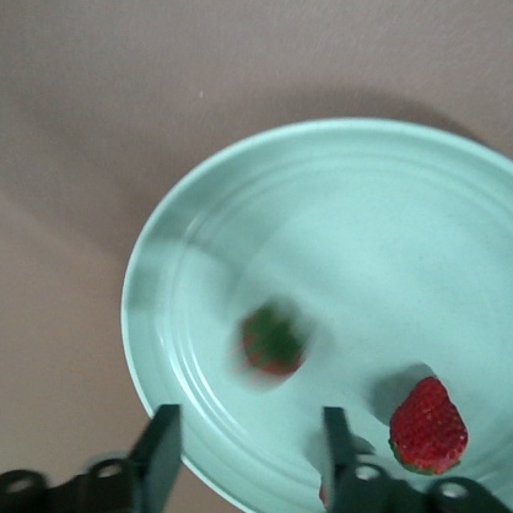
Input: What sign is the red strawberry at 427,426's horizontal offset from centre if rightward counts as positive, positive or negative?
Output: positive
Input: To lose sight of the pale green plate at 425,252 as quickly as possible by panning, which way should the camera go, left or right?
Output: left
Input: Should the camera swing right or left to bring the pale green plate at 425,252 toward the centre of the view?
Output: right
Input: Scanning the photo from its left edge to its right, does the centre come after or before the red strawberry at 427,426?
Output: before
